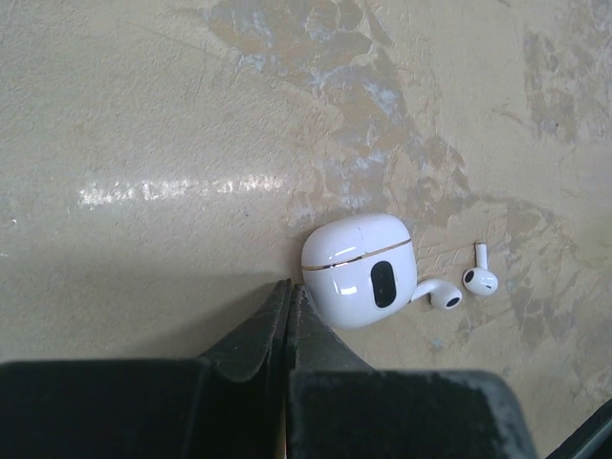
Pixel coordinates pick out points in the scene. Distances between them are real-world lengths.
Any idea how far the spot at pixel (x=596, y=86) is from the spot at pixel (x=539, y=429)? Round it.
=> 40 centimeters
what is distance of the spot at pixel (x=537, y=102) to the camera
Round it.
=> 27 centimeters
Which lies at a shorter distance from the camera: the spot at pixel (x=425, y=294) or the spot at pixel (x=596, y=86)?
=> The spot at pixel (x=425, y=294)
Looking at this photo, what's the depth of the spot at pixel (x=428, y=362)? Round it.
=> 20 centimeters
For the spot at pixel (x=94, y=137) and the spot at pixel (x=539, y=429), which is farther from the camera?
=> The spot at pixel (x=94, y=137)
